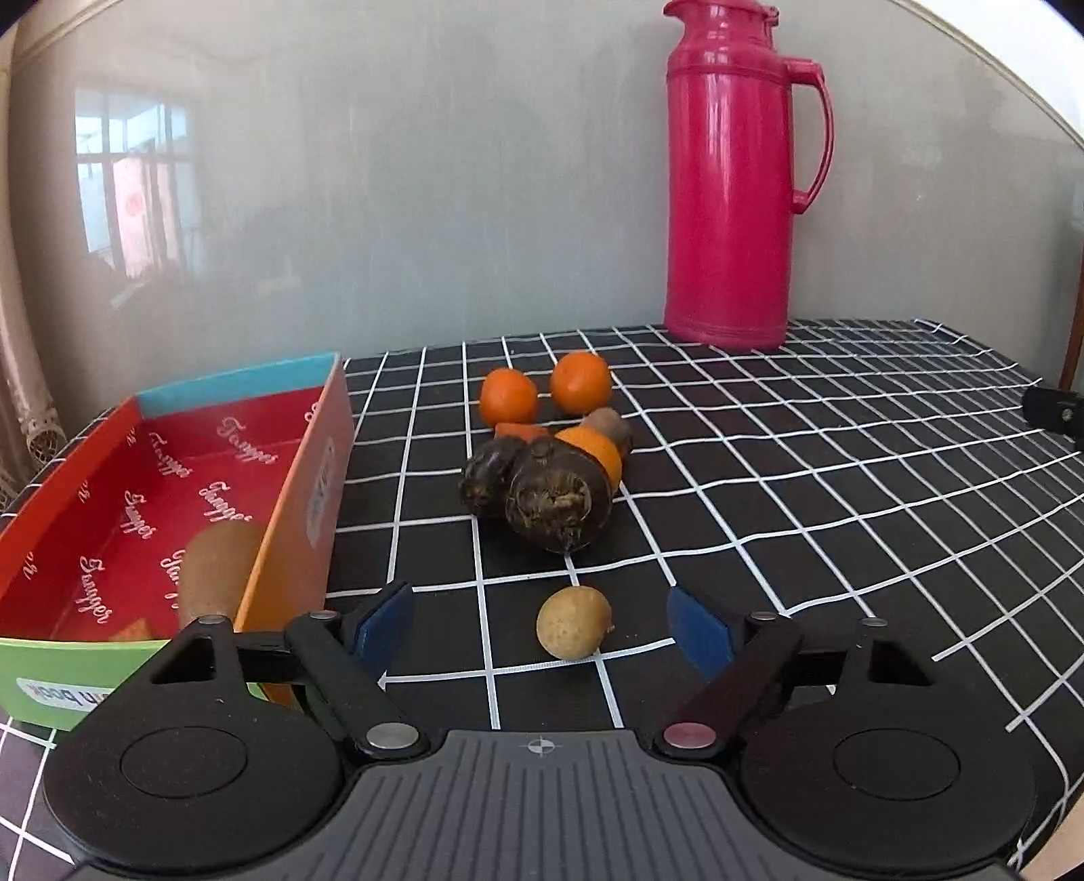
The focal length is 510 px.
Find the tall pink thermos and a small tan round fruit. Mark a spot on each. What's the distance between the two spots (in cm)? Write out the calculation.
Tall pink thermos: pixel (728, 176), depth: about 38.9 cm
Small tan round fruit: pixel (572, 623), depth: about 16.2 cm
Gap in the image plane: about 36.0 cm
Depth gap = 38.9 - 16.2 = 22.7 cm
Straight-line distance = sqrt(gap in the image plane^2 + depth gap^2) = sqrt(36.0^2 + 22.7^2) = 42.6 cm
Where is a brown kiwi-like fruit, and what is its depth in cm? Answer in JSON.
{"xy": [217, 572], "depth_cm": 14.6}
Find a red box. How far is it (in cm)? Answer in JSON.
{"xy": [159, 474], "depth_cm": 28.7}
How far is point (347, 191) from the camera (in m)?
0.43
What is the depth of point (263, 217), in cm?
42.2
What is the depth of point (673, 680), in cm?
16.2
